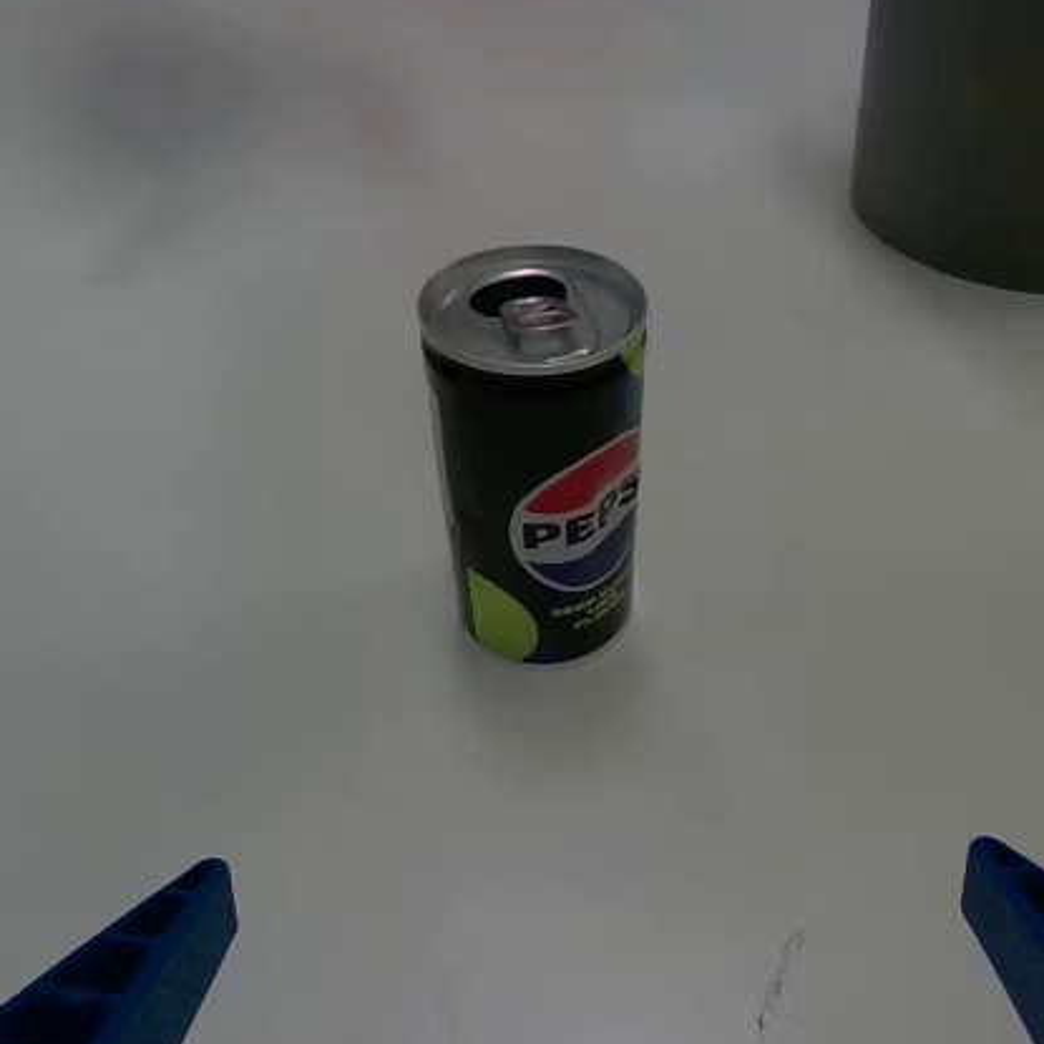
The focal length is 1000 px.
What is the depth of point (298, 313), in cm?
39.4
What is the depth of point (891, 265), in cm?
43.2
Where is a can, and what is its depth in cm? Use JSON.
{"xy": [534, 381], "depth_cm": 20.8}
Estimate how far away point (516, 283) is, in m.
0.230
